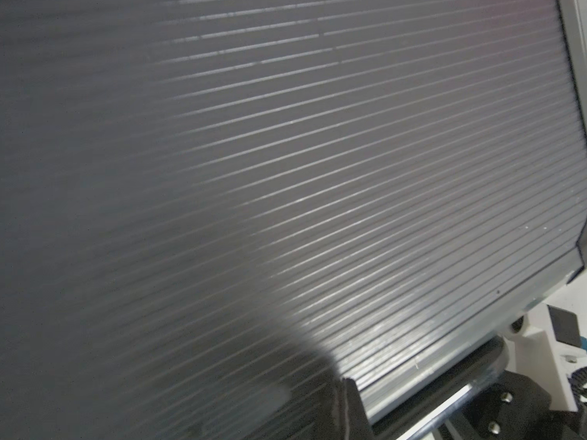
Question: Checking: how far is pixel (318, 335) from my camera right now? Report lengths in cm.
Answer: From the lens, pixel (318, 335) is about 9.9 cm away.

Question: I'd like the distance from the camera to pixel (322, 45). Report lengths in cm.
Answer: Pixel (322, 45) sits 8.6 cm from the camera.

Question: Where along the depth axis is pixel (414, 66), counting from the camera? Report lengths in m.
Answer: The camera is separated from pixel (414, 66) by 0.099 m.

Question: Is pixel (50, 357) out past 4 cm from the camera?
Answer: Yep

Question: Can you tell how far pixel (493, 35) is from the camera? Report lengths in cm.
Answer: Relative to the camera, pixel (493, 35) sits at a depth of 11.1 cm.

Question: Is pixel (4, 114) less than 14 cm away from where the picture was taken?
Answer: Yep

